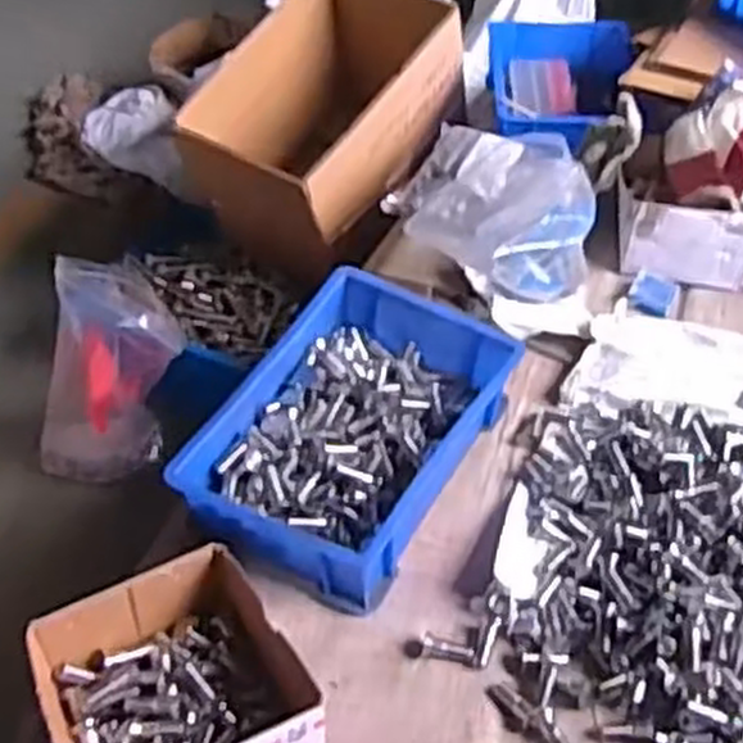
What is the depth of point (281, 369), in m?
0.76
